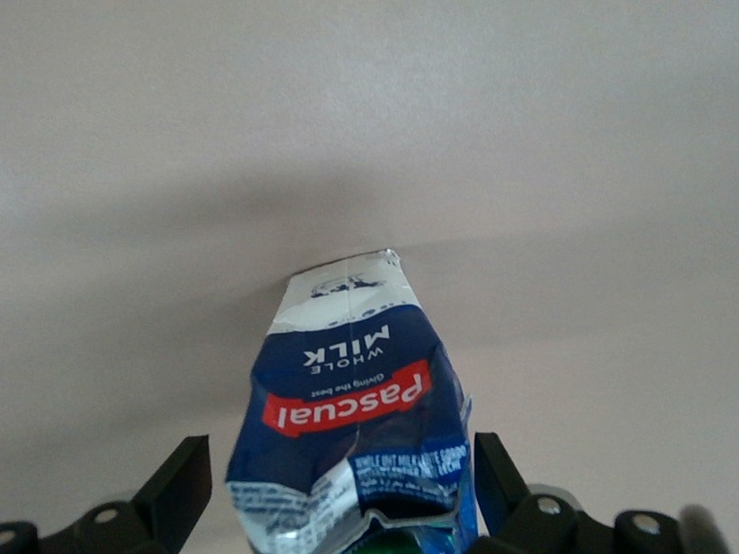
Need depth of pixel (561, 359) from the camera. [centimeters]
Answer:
33.0 centimeters
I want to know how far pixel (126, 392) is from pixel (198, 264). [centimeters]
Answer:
10.7 centimeters
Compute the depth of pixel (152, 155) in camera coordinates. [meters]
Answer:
0.263 meters
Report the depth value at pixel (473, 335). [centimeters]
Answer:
31.7 centimeters
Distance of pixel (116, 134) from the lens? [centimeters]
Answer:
25.8 centimeters
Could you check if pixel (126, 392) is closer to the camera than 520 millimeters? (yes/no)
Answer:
Yes
